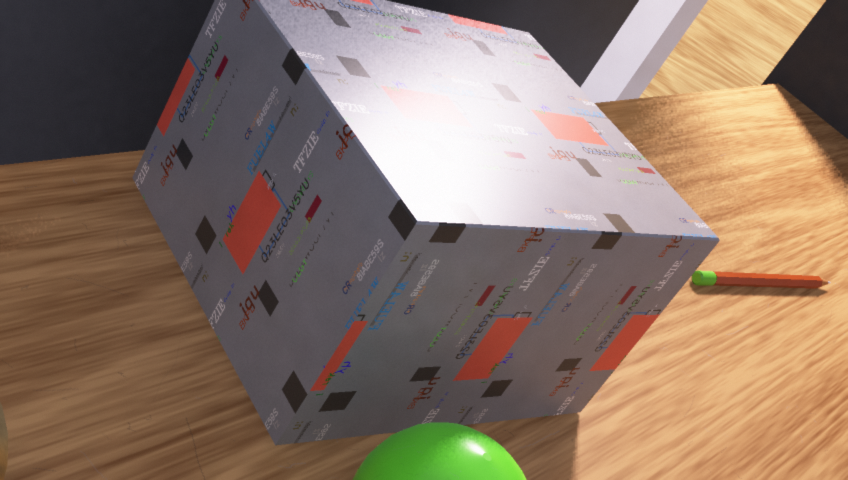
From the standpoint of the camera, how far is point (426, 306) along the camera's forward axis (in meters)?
0.36

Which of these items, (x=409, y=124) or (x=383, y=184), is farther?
(x=409, y=124)

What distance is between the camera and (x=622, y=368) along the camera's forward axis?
529 mm

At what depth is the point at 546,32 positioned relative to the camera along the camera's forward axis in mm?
1063

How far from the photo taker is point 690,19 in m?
2.17

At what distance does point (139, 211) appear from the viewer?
1.442ft

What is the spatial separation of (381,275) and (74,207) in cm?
14.2

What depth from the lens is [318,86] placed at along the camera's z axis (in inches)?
14.46

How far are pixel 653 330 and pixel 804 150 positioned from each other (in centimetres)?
43.6

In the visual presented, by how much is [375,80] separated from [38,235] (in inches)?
5.03

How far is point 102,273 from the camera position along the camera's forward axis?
1.319ft

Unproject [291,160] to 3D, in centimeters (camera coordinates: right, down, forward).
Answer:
(-4.3, -2.6, 37.6)

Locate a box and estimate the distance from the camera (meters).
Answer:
(407, 218), 0.334 meters

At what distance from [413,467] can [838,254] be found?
0.55 metres

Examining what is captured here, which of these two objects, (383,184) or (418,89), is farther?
(418,89)

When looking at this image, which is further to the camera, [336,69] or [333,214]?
[336,69]

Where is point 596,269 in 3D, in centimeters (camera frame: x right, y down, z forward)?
(6.0, 1.0, 40.3)

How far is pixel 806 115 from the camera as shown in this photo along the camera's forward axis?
1.03 m
